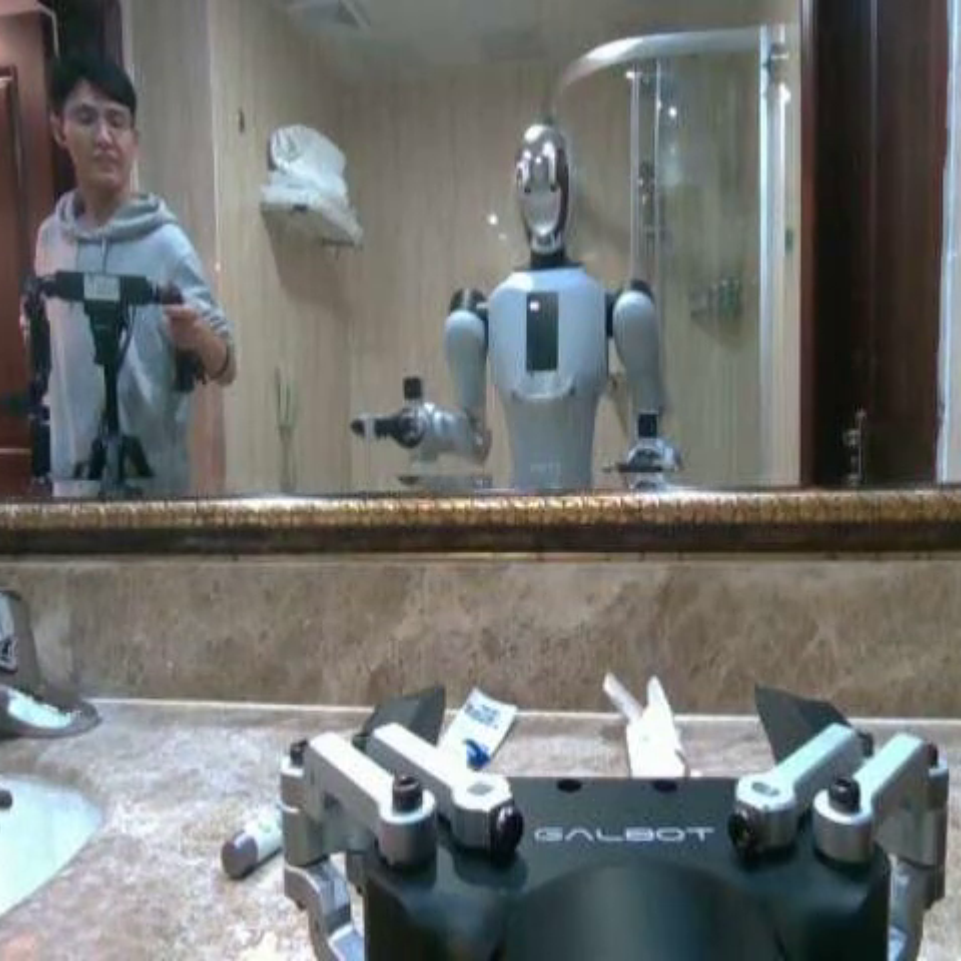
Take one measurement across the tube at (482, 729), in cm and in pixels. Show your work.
Actual span ≈ 5.2 cm
Opposite edges: (456, 712), (501, 742)
Span in the image = sqrt((501 - 456)^2 + (742 - 712)^2) = 54 px
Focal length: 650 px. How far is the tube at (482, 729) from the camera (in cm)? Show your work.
Depth = focal length * actual span / span in the image = 650 * 5.2 / 54 = 62.6 cm
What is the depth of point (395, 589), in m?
0.712
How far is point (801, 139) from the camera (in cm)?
168.3
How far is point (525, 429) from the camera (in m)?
1.530
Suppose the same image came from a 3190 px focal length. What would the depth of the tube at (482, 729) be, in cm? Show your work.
Depth = focal length * actual span / span in the image = 3190 * 5.2 / 54 = 307.2 cm
